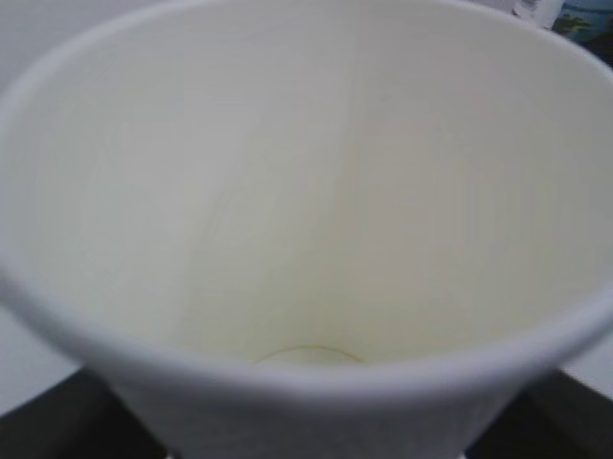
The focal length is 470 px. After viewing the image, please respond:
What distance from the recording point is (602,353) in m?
0.264

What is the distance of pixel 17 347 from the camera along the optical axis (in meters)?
0.241

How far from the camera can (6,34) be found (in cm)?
41.9

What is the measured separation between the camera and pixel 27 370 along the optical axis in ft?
0.761

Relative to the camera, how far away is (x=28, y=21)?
42.7 cm

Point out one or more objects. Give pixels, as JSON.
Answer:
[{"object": "cup", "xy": [316, 191]}]

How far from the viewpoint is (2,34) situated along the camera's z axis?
41.6 centimetres

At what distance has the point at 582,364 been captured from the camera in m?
0.257

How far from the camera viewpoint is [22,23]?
0.424m
